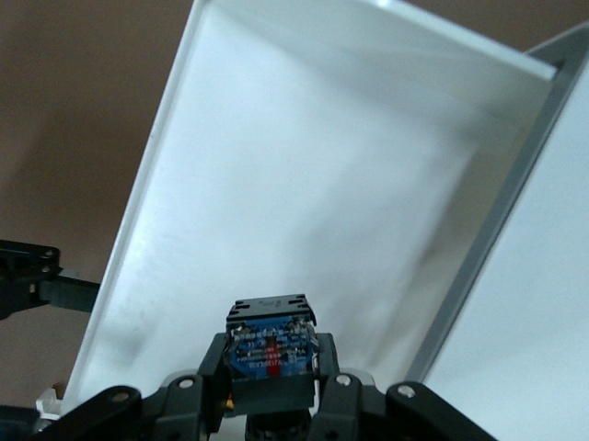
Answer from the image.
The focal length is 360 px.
the depth at the spot at column 401, row 25?
16.3 cm.

camera to the spot at column 474, row 416 distance pls
21.2 cm.

Judging by depth only, is the spot at column 376, row 114 nearer to the viewer than the spot at column 238, row 362? (yes/no)
No.

How far away from the viewer does the spot at column 84, row 408 sit?
10.3 cm.

Find the distance between the spot at column 401, row 25 and the spot at column 84, row 408.
19.2 cm.

Range to the spot at column 215, row 28?
17.9 cm.

